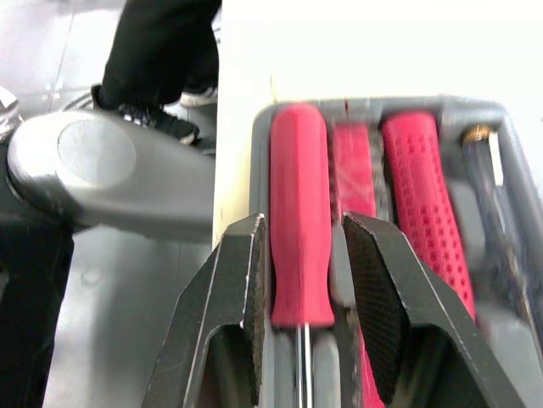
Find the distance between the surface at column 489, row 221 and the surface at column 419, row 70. 8.5 cm
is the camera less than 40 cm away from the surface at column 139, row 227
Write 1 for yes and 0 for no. 1
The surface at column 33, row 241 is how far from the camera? 22.7 cm
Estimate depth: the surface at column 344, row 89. 17.1 cm
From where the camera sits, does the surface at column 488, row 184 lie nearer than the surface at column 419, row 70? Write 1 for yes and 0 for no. 1
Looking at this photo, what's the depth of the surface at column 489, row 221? 13.1 cm
